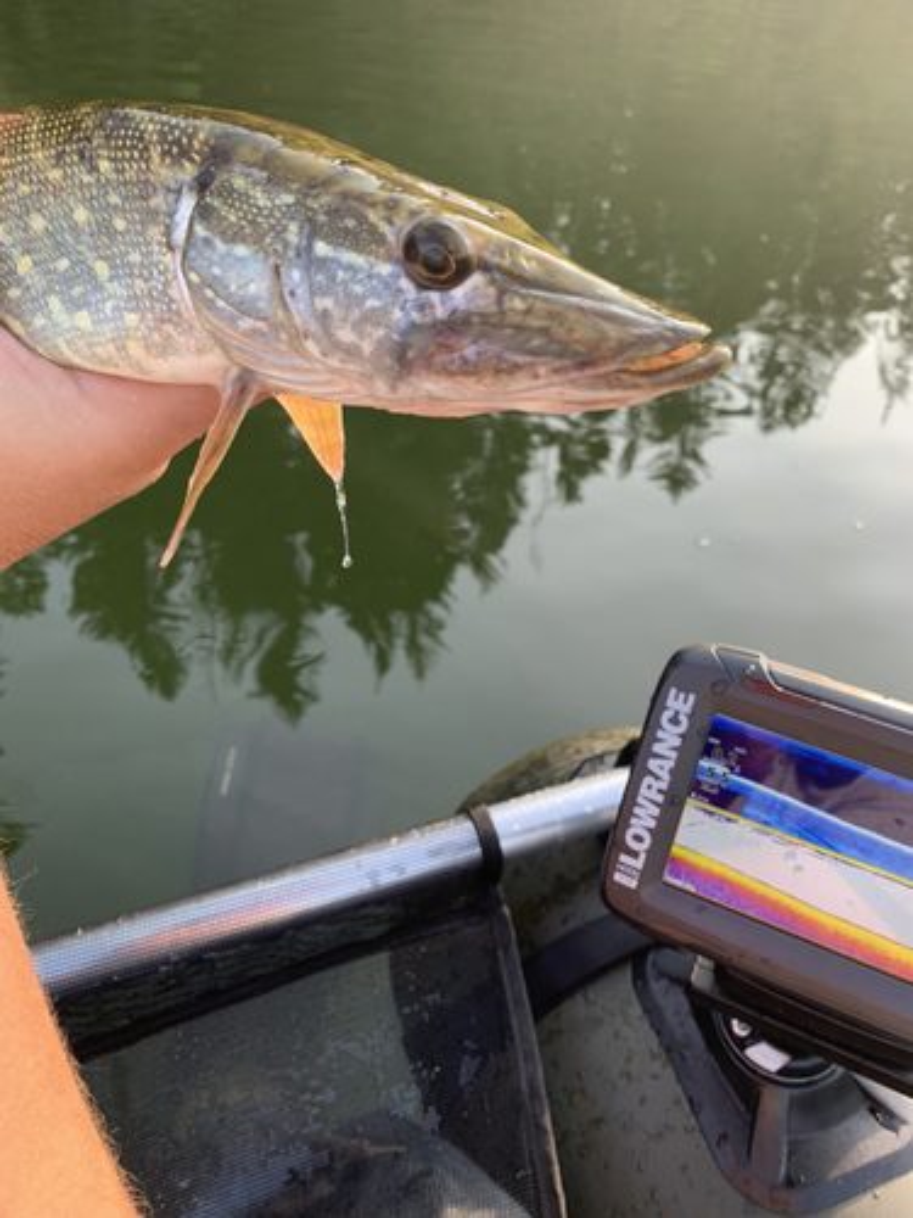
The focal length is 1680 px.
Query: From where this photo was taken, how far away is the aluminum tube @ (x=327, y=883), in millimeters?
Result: It's roughly 1002 mm from the lens.
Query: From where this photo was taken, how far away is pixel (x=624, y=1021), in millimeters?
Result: It's roughly 1000 mm from the lens.
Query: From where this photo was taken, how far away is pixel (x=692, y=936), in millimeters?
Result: It's roughly 883 mm from the lens.
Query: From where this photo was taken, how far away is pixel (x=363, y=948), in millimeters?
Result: It's roughly 1021 mm from the lens.
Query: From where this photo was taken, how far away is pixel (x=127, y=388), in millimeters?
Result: It's roughly 985 mm from the lens.
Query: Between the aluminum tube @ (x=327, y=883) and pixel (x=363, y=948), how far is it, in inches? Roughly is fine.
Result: ~2 in
